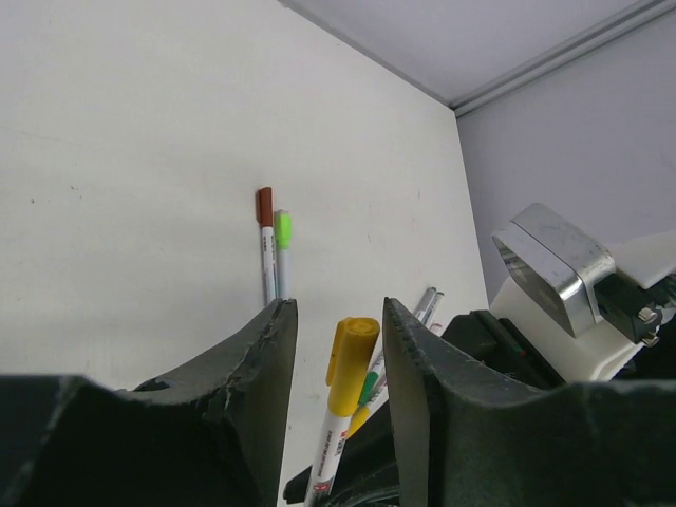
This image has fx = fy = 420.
The width across the yellow cap located at x=355, y=338 works out to 0.5 inches.
The depth of the brown cap located at x=264, y=195 is 16.1 inches.
Looking through the camera, the yellow cap located at x=355, y=338 is about 5.3 inches away.
